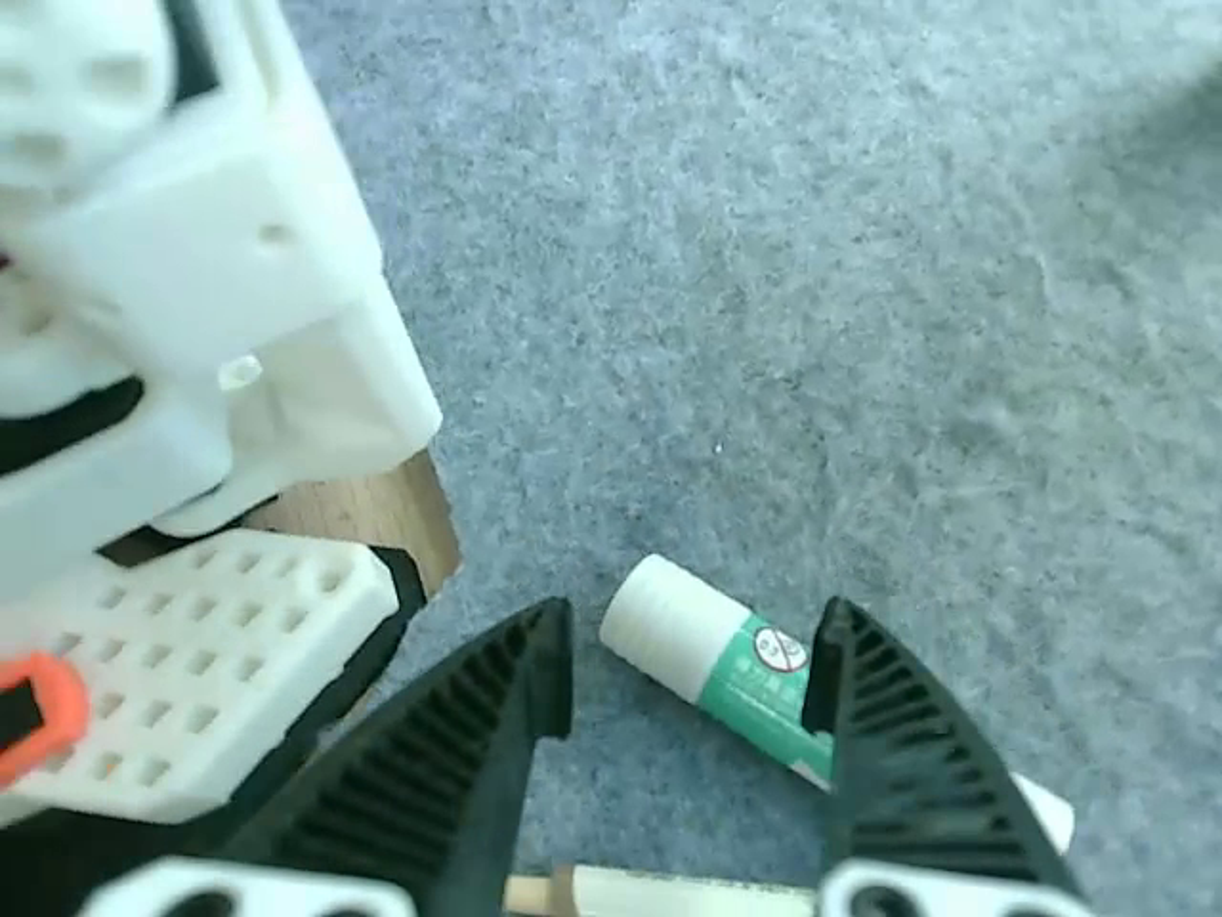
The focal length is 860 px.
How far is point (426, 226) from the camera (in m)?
0.216
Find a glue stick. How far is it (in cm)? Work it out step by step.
Location: (697, 640)
Opposite edges: (708, 711), (766, 621)
Apparent size = √((766 - 708)² + (711 - 621)²) = 107 px
Real size ≈ 1.8 cm
Depth = focal length × real size / apparent size = 860 × 1.8 / 107 = 14.5 cm
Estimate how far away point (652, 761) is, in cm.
15.6
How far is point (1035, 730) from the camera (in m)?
0.155
